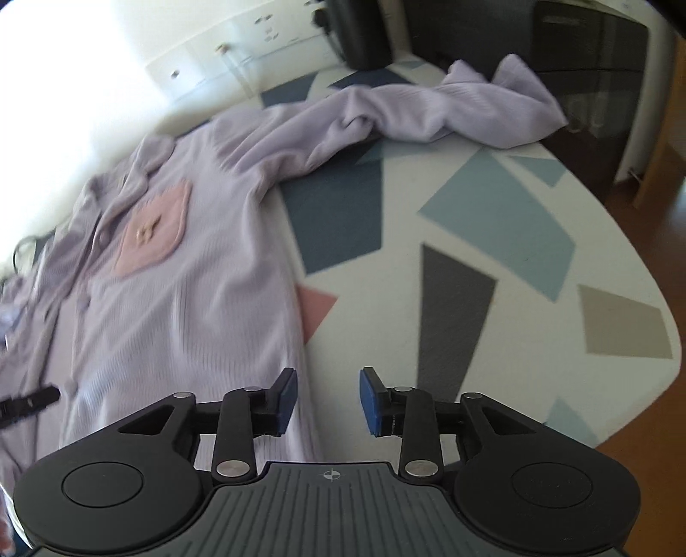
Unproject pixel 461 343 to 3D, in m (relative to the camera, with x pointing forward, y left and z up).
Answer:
(0.190, -0.084, -0.030)

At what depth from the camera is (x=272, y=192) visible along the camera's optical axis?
0.312 m

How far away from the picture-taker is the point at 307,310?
0.234 meters

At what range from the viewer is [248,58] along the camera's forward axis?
42.1 centimetres

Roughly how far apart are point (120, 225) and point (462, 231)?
41.8cm

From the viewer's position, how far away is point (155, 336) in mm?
232

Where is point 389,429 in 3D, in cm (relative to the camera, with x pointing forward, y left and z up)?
(9.0, -1.8, -4.0)

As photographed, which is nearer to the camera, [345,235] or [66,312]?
[345,235]

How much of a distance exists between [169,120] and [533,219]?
1.917 feet

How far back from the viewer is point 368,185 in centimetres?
28.0

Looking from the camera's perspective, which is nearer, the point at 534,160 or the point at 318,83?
the point at 534,160

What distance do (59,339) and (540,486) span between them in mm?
461

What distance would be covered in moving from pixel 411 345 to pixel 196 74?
543 millimetres

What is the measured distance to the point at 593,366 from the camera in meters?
0.151

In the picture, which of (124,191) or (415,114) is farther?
(124,191)

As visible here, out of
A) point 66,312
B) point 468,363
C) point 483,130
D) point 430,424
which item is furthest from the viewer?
point 66,312

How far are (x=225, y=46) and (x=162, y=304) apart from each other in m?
0.447

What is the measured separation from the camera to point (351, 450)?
17.7cm

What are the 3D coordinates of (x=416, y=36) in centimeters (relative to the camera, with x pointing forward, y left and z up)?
(38.2, -14.5, 42.4)

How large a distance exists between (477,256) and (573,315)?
8.4 centimetres

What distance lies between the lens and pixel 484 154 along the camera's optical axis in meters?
0.261

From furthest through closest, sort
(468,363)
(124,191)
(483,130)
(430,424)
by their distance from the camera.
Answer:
(124,191), (483,130), (468,363), (430,424)

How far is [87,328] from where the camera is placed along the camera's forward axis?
27.8cm
